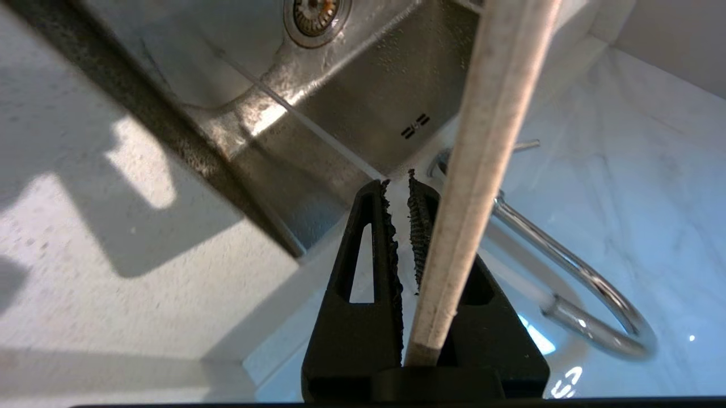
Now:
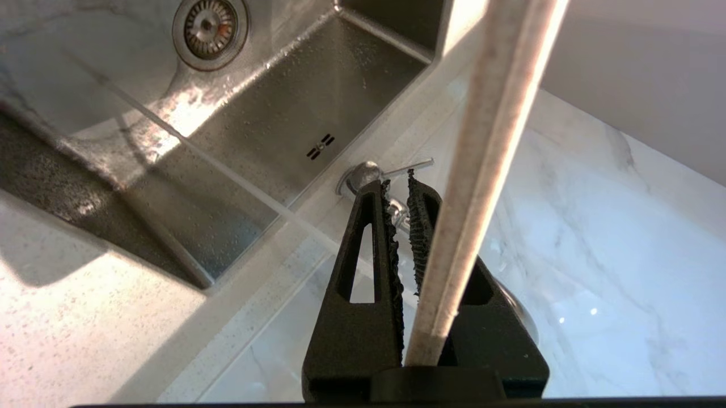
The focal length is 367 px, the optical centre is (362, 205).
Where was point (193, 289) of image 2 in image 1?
[288, 256]
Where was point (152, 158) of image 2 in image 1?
[254, 131]
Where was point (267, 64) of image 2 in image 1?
[366, 43]
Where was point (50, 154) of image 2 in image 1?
[173, 118]
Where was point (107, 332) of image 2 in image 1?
[217, 284]
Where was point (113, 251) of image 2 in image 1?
[230, 205]
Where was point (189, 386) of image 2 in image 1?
[275, 350]
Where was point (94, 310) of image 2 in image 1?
[209, 260]
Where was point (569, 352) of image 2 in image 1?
[689, 372]
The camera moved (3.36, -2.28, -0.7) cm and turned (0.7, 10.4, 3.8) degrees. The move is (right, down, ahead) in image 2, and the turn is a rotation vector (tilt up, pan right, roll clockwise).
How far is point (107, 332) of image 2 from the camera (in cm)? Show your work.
Same point in image 1: (217, 284)
Lens distortion: small
Without the rotation = (217, 284) rotated by (-0.7, -10.4, -3.8) degrees = (139, 309)
Parallax in x = 139 - 107 = 32 px
Pixels from centre = 139 - 362 = -223 px
Depth = (focal length · move right - pixels from centre · move ahead) / parallax = (367 · 3.36 - (-223) · (-0.7)) / 32 = (1233.12 - 156.1) / 32 = 1077.02 / 32 = 33.7 cm
